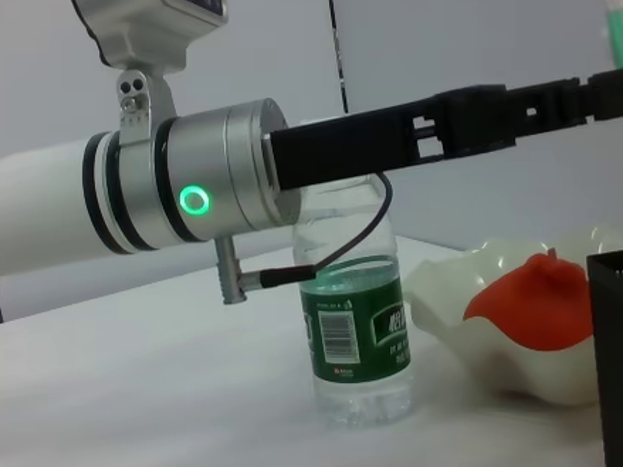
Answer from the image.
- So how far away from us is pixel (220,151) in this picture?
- ~38 cm
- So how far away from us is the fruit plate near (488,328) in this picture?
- ~47 cm
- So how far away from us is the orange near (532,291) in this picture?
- ~50 cm
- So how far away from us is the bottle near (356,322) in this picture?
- ~48 cm
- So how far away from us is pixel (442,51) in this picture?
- ~79 cm
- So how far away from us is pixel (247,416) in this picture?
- ~54 cm
